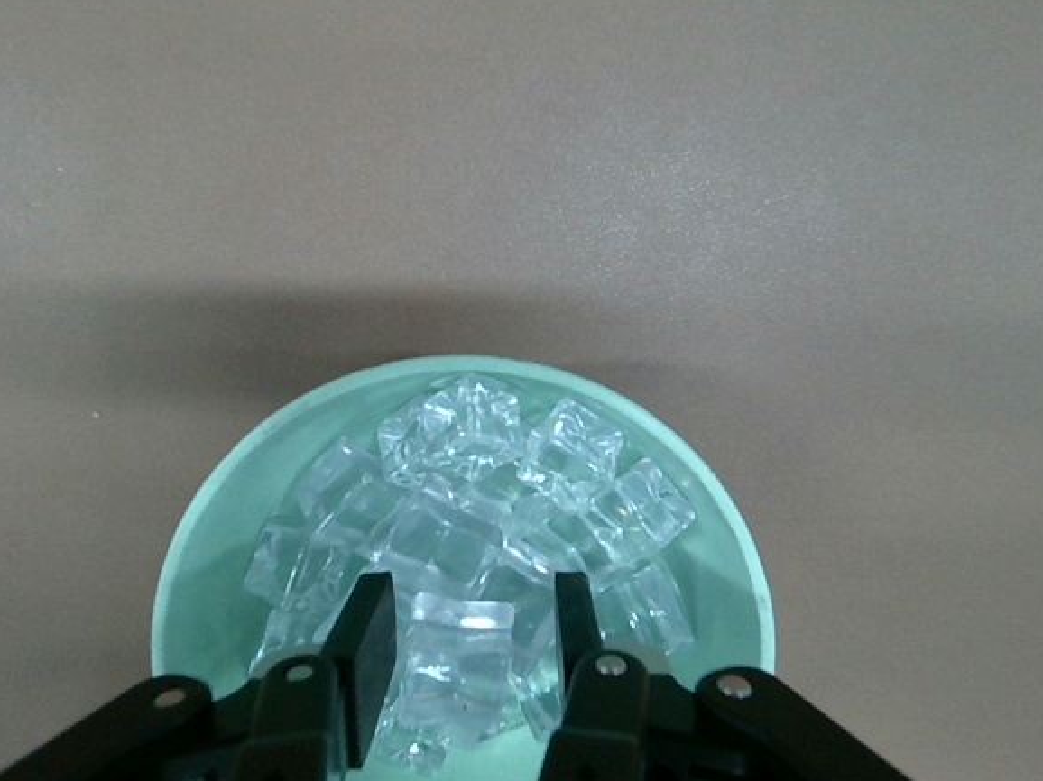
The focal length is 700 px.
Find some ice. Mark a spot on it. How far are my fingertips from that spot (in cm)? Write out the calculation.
Where the fingertips would meet: at (472, 610), depth: about 16.4 cm
Ice: at (572, 448), depth: about 16.3 cm
Forward = object depth - fingertip depth = 16.3 - 16.4 = -0.1 cm
Right of the fingertips: about 2.3 cm
Down from the fingertips: about -3.8 cm
Straight-line distance = sqrt(forward^2 + right^2 + down^2) = sqrt((-0.1)^2 + 2.3^2 + (-3.8)^2) = 4.4 cm
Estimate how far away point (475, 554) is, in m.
0.170
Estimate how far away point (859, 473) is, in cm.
19.7
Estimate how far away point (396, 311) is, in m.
0.193
